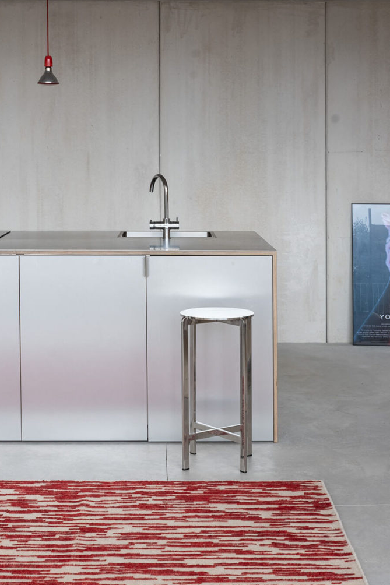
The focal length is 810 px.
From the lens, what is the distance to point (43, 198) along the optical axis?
7384mm

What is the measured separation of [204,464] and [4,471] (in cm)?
96

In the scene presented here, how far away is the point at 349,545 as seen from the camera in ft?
9.85

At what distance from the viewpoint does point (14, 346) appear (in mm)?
4320

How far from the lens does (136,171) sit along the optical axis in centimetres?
738

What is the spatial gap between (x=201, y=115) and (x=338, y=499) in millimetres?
4636

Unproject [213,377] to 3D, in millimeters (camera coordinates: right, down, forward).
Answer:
(99, 454, 4292)

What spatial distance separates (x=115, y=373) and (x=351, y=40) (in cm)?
444

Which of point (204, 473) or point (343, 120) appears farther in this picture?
point (343, 120)

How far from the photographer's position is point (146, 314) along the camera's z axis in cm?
431

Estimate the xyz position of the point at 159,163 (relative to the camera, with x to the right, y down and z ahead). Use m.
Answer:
(-0.33, -1.18, 7.40)

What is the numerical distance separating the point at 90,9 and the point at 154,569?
18.8 ft

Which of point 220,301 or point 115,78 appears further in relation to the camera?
point 115,78

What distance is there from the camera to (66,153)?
7.37 m

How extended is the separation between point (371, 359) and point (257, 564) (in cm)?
396

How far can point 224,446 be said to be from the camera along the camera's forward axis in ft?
14.0

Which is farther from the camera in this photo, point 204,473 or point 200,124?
point 200,124

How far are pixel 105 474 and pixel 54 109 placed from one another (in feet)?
14.5

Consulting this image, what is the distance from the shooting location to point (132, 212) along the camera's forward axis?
292 inches

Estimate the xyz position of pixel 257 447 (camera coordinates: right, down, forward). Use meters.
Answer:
(0.33, 0.81, 4.25)

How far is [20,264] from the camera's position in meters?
4.29
